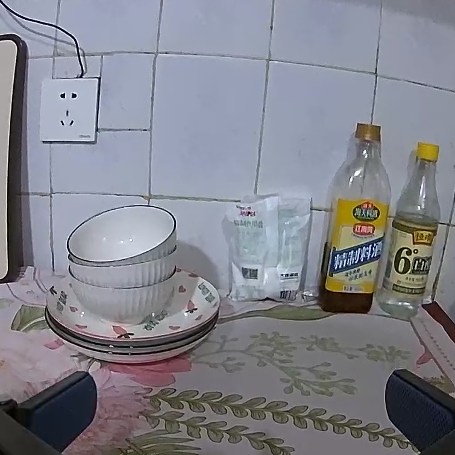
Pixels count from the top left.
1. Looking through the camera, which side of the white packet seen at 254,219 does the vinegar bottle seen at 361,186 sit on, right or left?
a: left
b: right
b
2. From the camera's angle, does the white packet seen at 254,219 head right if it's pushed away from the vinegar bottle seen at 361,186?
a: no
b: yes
a
